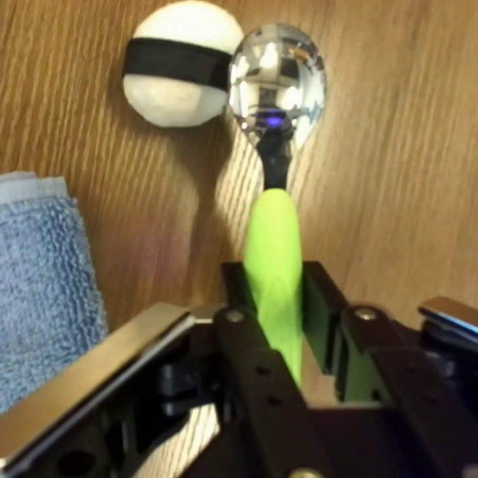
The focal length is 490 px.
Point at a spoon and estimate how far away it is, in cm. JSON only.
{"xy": [277, 75], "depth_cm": 16.5}
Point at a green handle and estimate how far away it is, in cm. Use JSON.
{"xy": [271, 254], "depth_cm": 15.8}
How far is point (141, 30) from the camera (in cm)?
19.1
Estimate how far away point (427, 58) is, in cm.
22.7
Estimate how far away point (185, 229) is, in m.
0.22
